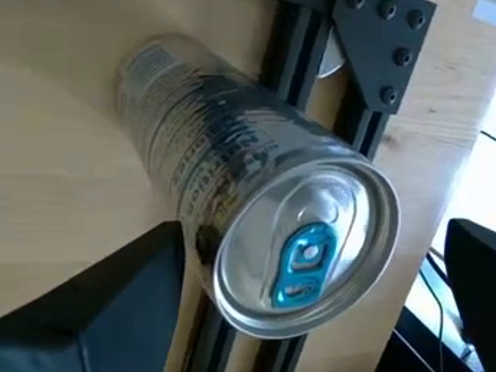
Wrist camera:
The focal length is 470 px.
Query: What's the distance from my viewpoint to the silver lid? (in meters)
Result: 0.117 m
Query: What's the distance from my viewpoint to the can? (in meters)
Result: 0.106 m
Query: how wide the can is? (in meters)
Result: 0.048 m
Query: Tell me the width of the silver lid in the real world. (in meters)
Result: 0.053 m
